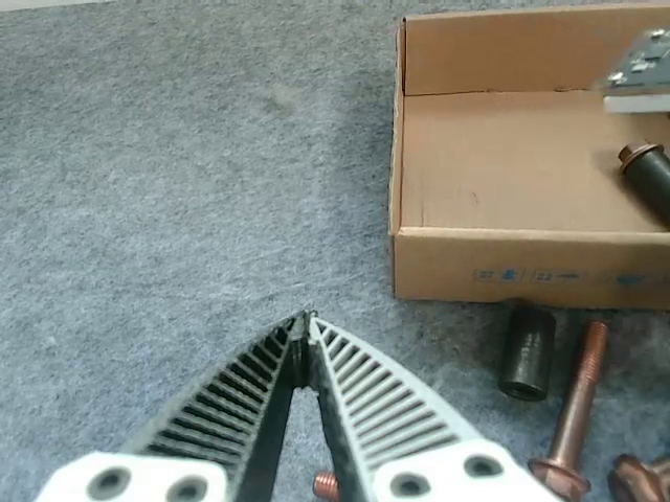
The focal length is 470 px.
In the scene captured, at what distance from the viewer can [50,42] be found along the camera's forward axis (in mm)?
395

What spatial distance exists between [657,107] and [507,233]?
6.55 inches

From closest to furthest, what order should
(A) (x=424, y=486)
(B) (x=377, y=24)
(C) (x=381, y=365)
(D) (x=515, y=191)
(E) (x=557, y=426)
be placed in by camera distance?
(A) (x=424, y=486) < (C) (x=381, y=365) < (E) (x=557, y=426) < (D) (x=515, y=191) < (B) (x=377, y=24)

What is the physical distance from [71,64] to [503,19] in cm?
31.9

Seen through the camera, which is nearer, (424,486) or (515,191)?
(424,486)

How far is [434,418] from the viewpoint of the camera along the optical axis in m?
0.090

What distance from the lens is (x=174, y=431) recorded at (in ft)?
0.281

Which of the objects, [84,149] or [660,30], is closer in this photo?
[660,30]

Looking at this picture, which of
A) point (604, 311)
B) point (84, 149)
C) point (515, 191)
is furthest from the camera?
point (84, 149)

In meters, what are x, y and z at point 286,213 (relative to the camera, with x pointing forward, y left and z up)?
(0.256, 0.027, 0.021)

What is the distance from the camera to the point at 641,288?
18.6cm

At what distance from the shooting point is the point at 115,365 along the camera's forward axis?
0.711ft

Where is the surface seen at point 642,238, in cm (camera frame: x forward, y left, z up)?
(16.3, -10.6, 0.4)

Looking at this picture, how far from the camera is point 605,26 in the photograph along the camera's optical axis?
0.246 metres

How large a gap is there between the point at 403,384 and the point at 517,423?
0.107 m

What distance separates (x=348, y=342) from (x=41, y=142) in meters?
0.300

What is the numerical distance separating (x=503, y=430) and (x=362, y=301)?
0.257 ft

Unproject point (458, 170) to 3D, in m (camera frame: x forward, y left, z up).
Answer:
(0.255, -0.066, 0.044)

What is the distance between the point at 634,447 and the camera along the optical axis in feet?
0.568

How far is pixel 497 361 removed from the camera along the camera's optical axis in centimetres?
19.7

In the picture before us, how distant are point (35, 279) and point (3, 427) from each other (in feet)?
0.256

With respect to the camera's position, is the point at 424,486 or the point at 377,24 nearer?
the point at 424,486

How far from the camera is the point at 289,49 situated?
1.128ft
